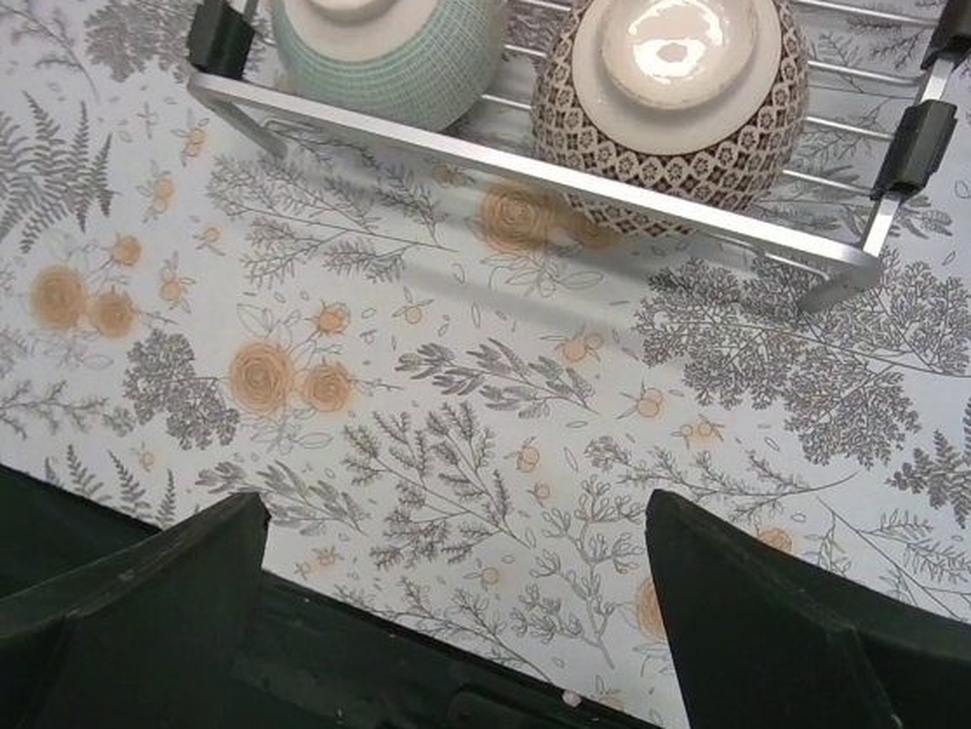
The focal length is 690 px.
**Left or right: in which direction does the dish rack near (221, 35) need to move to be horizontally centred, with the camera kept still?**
Right.

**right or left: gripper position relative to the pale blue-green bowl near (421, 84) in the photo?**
Right.

